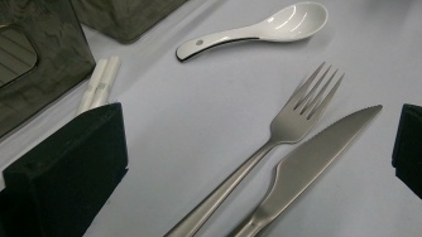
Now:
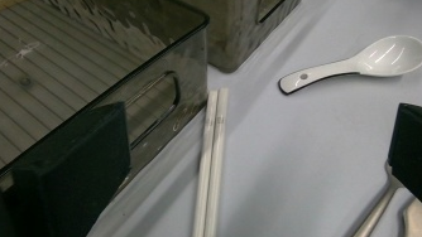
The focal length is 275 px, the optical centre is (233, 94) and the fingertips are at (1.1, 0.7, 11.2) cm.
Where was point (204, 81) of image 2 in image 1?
[80, 43]
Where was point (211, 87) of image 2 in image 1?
[103, 56]
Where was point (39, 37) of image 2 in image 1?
out of view
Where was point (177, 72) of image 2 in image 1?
[28, 27]
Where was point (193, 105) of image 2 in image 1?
[74, 71]
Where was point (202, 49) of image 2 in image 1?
[59, 2]
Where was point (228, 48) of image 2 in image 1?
[116, 15]
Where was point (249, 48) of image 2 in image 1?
[149, 18]
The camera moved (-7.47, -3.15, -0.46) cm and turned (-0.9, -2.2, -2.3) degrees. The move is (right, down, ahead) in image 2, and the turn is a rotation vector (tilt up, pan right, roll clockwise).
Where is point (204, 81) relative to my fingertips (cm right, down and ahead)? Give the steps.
Match in image 1: (80, 43)
Lens distortion: small
Without the rotation = (80, 43) rotated by (0.9, 2.2, 2.3) degrees = (95, 34)
Parallax in x = 95 - 204 = -109 px
Pixels from centre = 95 - 233 = -138 px
Depth = (focal length * move right - pixels from centre * move ahead) / parallax = (275 * (-7.47) - (-138) * (-0.46)) / (-109) = (-2054.25 - 63.48) / (-109) = -2117.73 / (-109) = 19.4 cm
Right of the camera = (x - centre x) * depth / focal length = (204 - 233) * 19.4 / 275 = -2.0 cm
Down from the camera = (y - centre y) * depth / focal length = (81 - 94) * 19.4 / 275 = -0.9 cm
From the fingertips = (right, down, depth) - fingertips = (-2.0, -0.9, 19.4) - (1.1, 0.7, 11.2) = (-3.1, -1.6, 8.2) cm
Is that point where the fingertips would close? no
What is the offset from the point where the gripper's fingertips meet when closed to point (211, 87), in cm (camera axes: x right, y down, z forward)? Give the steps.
Match in image 1: (103, 56)
Lens distortion: small
Without the rotation = (103, 56) rotated by (0.9, 2.2, 2.3) degrees = (117, 47)
Parallax in x = 117 - 211 = -94 px
Pixels from centre = 117 - 233 = -116 px
Depth = (focal length * move right - pixels from centre * move ahead) / parallax = (275 * (-7.47) - (-116) * (-0.46)) / (-94) = (-2054.25 - 53.36) / (-94) = -2107.61 / (-94) = 22.4 cm
Right of the camera = (x - centre x) * depth / focal length = (211 - 233) * 22.4 / 275 = -1.8 cm
Down from the camera = (y - centre y) * depth / focal length = (87 - 94) * 22.4 / 275 = -0.6 cm
From the fingertips = (right, down, depth) - fingertips = (-1.8, -0.6, 22.4) - (1.1, 0.7, 11.2) = (-2.9, -1.3, 11.2) cm
Is that point where the fingertips would close? no
